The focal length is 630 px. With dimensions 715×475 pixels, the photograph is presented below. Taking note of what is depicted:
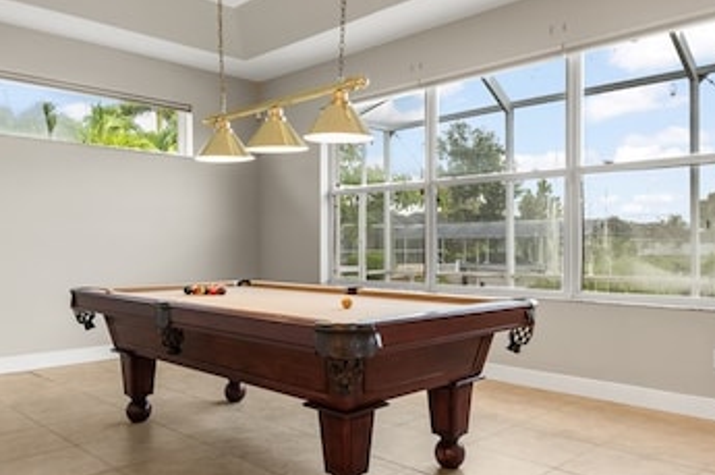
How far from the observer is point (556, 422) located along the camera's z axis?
147 inches

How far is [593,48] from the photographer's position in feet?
14.7

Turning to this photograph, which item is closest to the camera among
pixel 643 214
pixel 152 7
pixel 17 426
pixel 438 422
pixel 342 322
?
pixel 342 322

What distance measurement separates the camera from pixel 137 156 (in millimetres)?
6095

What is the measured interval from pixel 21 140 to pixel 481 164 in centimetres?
385

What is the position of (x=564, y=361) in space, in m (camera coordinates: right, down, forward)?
(1.49, 0.90, 4.53)

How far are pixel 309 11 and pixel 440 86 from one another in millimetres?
1262

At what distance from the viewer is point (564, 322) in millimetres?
4546

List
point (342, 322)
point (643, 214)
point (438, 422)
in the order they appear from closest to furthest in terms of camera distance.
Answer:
point (342, 322) → point (438, 422) → point (643, 214)

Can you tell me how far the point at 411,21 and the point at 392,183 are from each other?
1.43 m

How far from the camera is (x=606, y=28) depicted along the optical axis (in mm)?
4364

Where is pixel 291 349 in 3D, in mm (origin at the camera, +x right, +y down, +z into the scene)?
(-264, 449, 2499)

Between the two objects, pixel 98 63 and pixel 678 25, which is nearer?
pixel 678 25

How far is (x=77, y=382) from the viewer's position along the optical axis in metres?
4.79

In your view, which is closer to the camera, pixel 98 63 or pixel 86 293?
pixel 86 293

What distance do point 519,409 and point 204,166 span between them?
162 inches

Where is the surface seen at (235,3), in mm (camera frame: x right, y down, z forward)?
(-1094, -2078, 5777)

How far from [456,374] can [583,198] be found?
230 centimetres

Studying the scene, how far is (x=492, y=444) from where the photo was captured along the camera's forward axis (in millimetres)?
3306

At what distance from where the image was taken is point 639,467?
2962 millimetres

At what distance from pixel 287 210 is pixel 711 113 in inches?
161

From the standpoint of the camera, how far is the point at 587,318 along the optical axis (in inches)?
175

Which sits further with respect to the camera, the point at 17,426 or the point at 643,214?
the point at 643,214
